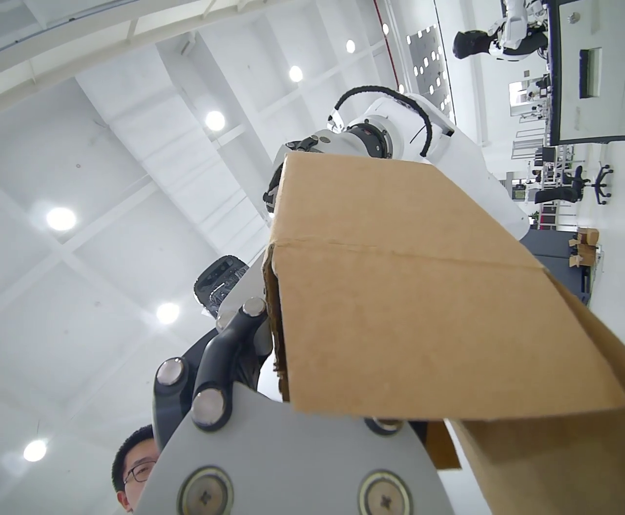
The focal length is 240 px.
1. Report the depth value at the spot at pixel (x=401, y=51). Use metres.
around 5.905 metres
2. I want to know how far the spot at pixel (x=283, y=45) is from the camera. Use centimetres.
around 454.1 centimetres
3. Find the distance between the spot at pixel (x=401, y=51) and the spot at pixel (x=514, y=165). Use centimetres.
around 455.7 centimetres
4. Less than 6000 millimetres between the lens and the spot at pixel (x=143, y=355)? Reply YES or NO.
YES
